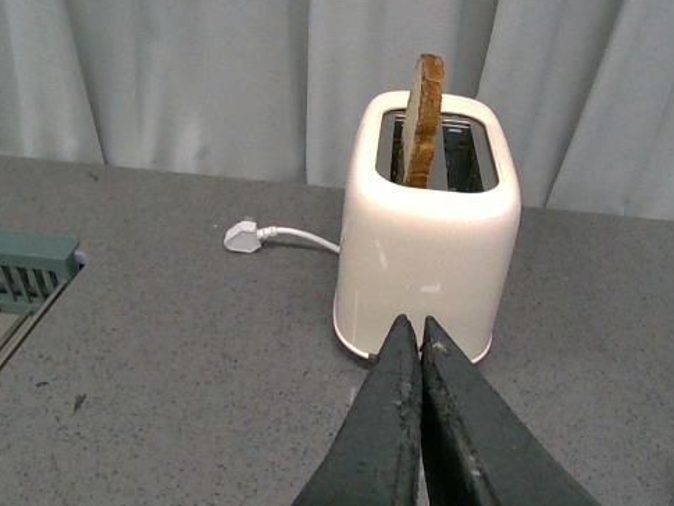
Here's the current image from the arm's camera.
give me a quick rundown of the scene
A cream-white toaster with a slice of bread sticking out of the top stands in front of a pale curtain. Its white cord and plug lie on the surface to the left, and part of a greenish slatted object shows at the left edge. Two dark gripper fingers point in from the bottom.

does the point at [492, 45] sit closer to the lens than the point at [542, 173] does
yes

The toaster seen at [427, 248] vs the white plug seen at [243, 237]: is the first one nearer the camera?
yes

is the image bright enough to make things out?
Yes, evenly lit, slightly soft

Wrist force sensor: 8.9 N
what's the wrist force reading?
8.9 N

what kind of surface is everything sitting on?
Grey speckled flat surface

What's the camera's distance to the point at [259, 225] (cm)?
63.9 centimeters

